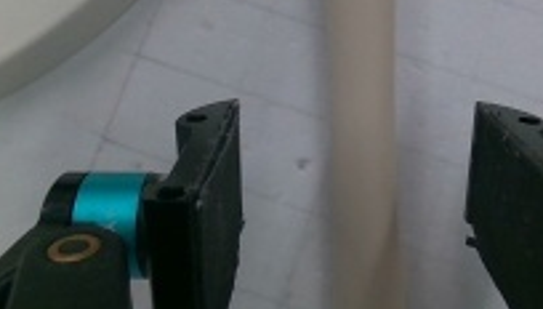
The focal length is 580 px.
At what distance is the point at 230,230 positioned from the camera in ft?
0.303

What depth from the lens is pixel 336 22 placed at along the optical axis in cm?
12.6

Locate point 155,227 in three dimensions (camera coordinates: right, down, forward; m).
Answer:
(-0.014, 0.009, 0.073)

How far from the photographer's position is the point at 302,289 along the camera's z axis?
0.122 m

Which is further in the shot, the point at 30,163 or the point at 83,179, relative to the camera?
the point at 30,163

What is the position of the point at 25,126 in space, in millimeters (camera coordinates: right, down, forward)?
(-54, -6, 129)

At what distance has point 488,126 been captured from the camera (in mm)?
91

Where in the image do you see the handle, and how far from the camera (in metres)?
(358, 67), 0.124 metres

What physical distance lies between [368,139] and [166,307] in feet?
0.206

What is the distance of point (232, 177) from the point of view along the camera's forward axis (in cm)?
9.6

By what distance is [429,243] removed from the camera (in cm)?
12.1

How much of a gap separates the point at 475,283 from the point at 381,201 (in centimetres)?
2.6

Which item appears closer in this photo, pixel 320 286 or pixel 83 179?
pixel 83 179

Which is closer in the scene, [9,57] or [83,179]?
[83,179]

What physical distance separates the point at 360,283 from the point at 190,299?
52mm

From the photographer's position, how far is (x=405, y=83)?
0.412 feet

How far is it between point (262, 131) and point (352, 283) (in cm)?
3.7

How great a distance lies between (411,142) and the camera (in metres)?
0.124
